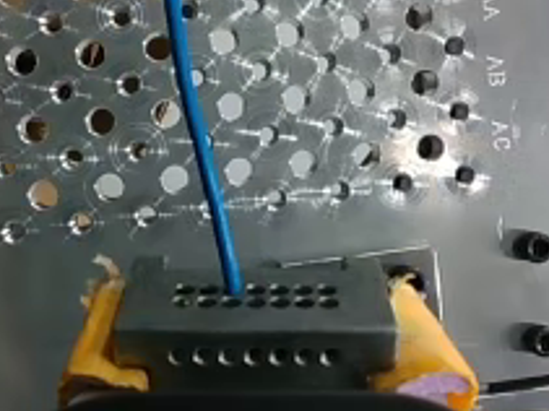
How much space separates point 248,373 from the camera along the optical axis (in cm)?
11.1

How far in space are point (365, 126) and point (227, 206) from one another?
0.162 feet

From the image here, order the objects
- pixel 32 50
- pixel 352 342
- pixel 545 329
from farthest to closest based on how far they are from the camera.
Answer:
pixel 545 329, pixel 32 50, pixel 352 342

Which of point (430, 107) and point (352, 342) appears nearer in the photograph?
point (352, 342)

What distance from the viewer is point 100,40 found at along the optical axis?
0.231m

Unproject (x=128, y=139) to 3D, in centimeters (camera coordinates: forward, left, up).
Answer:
(23.4, 4.4, 2.0)

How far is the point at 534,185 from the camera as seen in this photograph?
0.251 meters

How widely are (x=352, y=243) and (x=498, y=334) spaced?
0.185 ft

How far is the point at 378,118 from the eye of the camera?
24.3 cm

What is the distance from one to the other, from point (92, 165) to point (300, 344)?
140mm

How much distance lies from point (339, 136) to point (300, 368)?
13.9 cm

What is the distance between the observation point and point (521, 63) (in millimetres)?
247

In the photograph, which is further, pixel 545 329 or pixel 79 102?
pixel 545 329

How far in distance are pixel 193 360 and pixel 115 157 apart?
134 millimetres

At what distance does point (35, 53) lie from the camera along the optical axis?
0.752ft

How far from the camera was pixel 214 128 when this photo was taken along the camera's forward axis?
0.237 meters

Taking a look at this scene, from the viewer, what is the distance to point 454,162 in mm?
247

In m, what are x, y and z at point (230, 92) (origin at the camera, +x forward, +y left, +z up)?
(0.237, 0.013, 0.034)

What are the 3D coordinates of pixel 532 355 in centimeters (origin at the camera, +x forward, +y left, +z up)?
(25.7, -8.3, -4.8)

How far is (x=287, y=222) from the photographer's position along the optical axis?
243 mm

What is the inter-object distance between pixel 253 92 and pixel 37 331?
0.098 meters

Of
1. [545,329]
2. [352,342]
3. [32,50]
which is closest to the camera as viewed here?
[352,342]

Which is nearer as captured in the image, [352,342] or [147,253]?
[352,342]
